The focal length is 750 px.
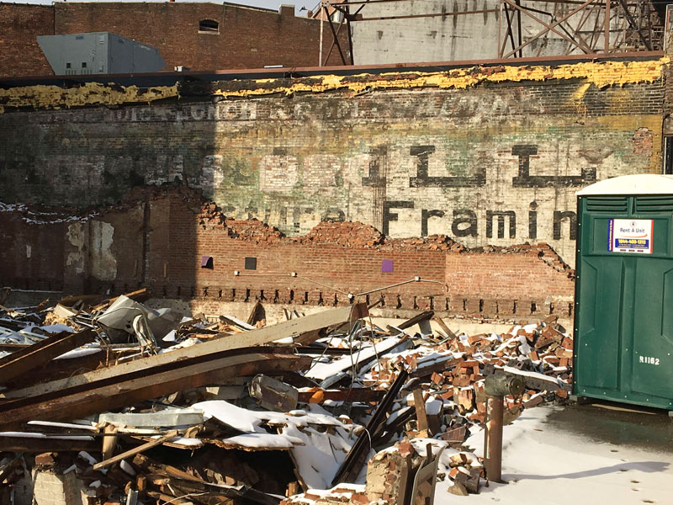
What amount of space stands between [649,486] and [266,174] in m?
11.7

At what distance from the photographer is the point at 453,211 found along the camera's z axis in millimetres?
15109

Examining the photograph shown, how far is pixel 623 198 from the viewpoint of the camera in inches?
325

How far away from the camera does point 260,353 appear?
31.0 feet

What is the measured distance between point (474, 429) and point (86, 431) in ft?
13.6

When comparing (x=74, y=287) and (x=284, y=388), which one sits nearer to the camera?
(x=284, y=388)

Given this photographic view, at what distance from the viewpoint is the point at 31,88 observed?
17.9 meters

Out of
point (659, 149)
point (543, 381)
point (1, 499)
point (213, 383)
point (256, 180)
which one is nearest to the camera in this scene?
point (1, 499)

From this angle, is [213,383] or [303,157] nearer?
[213,383]

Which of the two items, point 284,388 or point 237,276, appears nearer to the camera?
point 284,388

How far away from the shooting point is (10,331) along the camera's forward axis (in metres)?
13.8

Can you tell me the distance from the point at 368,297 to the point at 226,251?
3.38 m

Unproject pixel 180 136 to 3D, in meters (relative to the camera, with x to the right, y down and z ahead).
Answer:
(-3.53, -2.62, 16.94)

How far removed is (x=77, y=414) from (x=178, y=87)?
10.7 metres

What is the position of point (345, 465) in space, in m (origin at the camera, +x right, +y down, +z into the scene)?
(0.09, 2.26, 7.98)

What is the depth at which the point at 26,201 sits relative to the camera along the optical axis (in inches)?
711

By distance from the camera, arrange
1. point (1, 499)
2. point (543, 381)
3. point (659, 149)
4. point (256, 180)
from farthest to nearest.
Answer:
point (256, 180) > point (659, 149) > point (543, 381) > point (1, 499)

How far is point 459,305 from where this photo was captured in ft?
49.4

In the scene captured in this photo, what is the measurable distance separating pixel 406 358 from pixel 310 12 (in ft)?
82.7

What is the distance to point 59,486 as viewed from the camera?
7.00m

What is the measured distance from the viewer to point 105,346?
1180cm

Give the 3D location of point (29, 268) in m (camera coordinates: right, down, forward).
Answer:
(-7.35, 0.39, 17.95)

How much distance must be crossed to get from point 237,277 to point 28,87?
7009 millimetres
